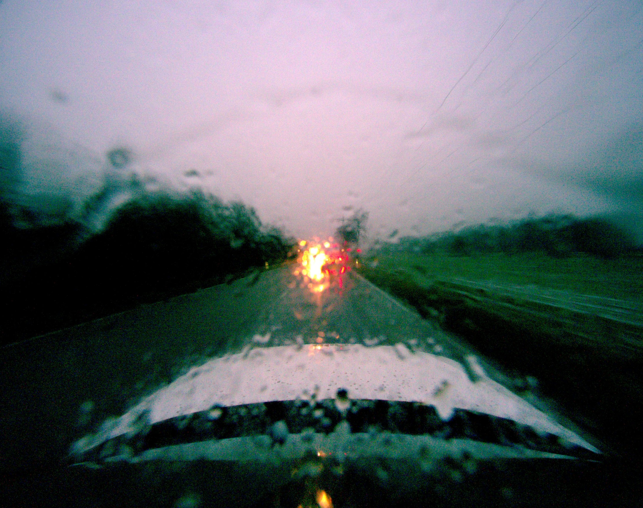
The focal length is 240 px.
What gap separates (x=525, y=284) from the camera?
2076 cm

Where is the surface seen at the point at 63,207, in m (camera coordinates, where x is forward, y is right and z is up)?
(9.74, -10.64, 1.78)

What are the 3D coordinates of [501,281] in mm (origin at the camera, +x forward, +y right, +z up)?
(23108, 16874, -2707)

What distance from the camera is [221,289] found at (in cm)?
1093

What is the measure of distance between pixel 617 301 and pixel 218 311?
19702 mm

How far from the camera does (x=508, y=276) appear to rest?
87.0 ft

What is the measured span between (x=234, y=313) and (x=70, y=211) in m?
9.41

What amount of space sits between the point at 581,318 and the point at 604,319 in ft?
2.12

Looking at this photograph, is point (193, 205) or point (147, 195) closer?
point (147, 195)

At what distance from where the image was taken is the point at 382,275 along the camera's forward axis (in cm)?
1514

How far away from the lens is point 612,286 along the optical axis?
59.2 ft

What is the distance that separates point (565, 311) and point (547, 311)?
59cm

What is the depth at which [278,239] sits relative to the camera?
44714 millimetres

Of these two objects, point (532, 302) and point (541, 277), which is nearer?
point (532, 302)

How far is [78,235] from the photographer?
38.2ft

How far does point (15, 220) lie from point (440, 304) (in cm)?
1493

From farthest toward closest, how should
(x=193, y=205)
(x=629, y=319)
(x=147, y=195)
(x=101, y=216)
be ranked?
(x=193, y=205) → (x=147, y=195) → (x=101, y=216) → (x=629, y=319)

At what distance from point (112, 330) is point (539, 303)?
1673cm

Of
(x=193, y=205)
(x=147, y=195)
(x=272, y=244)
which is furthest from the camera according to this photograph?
(x=272, y=244)

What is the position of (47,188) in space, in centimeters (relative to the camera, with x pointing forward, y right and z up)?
(887, -1027, 232)

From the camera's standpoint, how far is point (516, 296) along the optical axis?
14320 millimetres

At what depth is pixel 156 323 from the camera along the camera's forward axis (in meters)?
5.48

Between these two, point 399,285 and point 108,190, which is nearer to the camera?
point 399,285
